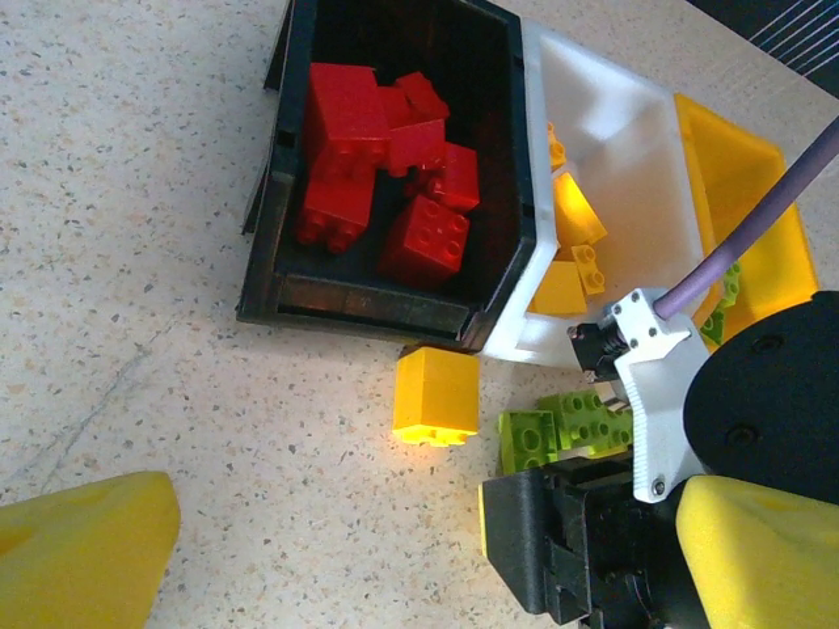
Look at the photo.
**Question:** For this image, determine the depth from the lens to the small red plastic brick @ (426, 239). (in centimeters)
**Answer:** 25.2cm from the camera.

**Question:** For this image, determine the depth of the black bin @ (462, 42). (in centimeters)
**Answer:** 28.2cm from the camera.

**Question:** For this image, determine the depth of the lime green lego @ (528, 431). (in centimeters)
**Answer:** 28.4cm from the camera.

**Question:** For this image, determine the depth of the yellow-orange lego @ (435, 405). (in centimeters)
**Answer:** 23.8cm from the camera.

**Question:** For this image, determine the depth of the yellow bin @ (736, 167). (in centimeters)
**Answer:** 38.4cm from the camera.

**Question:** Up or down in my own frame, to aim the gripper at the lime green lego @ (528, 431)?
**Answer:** In gripper coordinates, the vertical direction toward the lime green lego @ (528, 431) is down.

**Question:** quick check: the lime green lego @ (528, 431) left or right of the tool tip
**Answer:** Right, no doubt.

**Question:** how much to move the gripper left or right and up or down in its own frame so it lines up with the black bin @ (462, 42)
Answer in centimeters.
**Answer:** To line the gripper up with the black bin @ (462, 42) in its own frame, it should move 1.8cm to the right and 7.9cm up.

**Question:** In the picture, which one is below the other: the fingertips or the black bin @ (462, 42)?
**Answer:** The fingertips appear below the black bin @ (462, 42) in the picture.

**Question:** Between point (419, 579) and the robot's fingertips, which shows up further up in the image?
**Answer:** The robot's fingertips are further up in the image.

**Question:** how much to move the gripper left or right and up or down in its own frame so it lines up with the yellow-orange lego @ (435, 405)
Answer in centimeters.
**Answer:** It's 0.4cm to the right and 7.3cm down in the gripper's frame.

